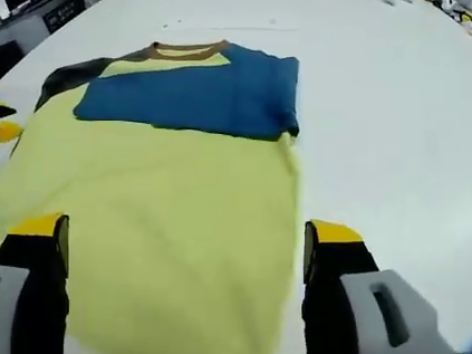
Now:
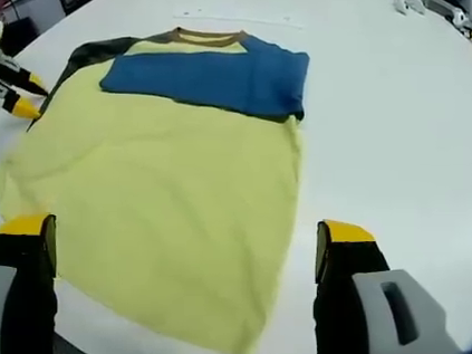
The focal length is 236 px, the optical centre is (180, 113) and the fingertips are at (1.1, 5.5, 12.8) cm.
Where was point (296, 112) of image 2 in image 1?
[289, 128]
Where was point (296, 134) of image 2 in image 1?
[291, 154]
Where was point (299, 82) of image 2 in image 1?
[290, 91]
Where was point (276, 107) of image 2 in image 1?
[265, 124]
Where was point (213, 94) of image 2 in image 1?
[194, 114]
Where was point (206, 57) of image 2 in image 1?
[186, 73]
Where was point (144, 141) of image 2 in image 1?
[120, 174]
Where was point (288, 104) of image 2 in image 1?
[280, 120]
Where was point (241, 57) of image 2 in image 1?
[223, 69]
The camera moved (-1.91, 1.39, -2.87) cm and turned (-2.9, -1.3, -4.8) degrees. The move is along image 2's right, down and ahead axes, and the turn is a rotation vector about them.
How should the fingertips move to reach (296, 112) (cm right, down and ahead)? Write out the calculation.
Match in image 1: (289, 128)
Lens distortion: too large to triangulate
Estimated depth ≈ 24.3 cm
Right of the camera ≈ 13.0 cm
Down from the camera ≈ -0.2 cm
From the fingertips = (right, down, depth) - fingertips = (13.0, -0.2, 24.3) - (1.1, 5.5, 12.8) = (11.9, -5.7, 11.5) cm
Is that point where the fingertips would close? no
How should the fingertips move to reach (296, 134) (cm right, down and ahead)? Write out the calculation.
Match in image 1: (291, 154)
Lens distortion: too large to triangulate
Estimated depth ≈ 22.8 cm
Right of the camera ≈ 12.3 cm
Down from the camera ≈ 2.2 cm
From the fingertips = (right, down, depth) - fingertips = (12.3, 2.2, 22.8) - (1.1, 5.5, 12.8) = (11.2, -3.3, 10.0) cm
Is that point where the fingertips would close? no
